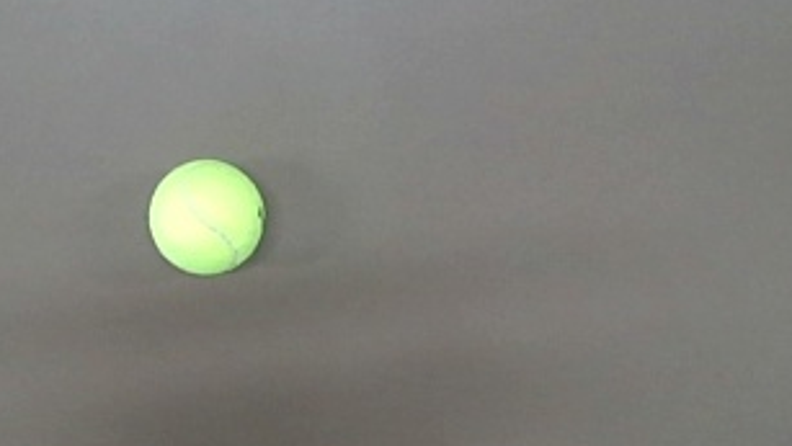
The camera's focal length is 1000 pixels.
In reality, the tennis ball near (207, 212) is 64 mm wide.
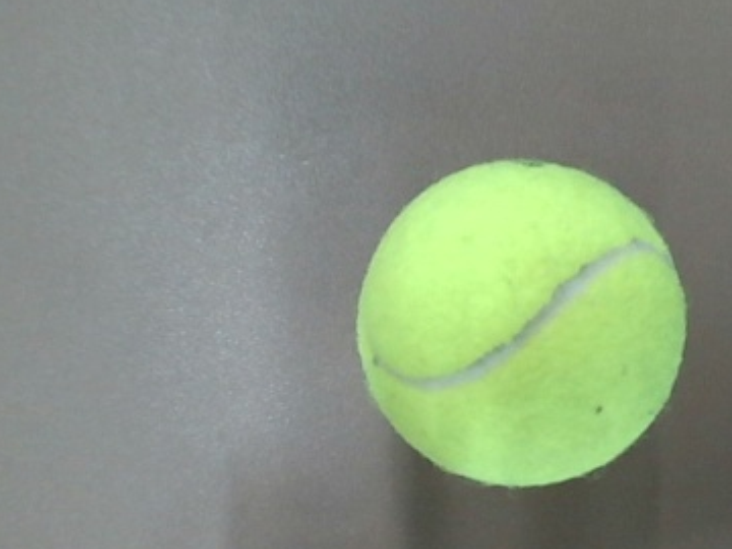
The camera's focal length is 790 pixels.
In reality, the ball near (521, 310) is 61 mm wide.
